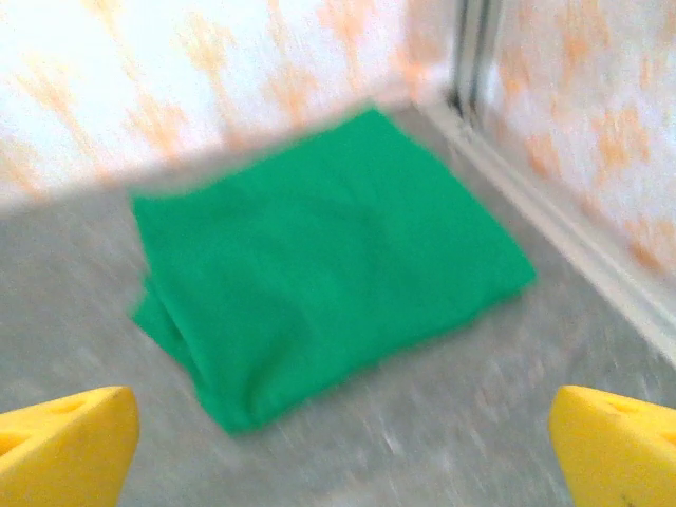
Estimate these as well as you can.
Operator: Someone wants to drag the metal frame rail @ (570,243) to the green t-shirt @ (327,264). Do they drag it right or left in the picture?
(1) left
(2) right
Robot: 1
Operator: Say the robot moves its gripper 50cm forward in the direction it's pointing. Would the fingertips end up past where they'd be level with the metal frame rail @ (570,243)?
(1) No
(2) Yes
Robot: 2
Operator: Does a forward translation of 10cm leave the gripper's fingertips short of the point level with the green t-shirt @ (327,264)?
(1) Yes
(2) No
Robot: 1
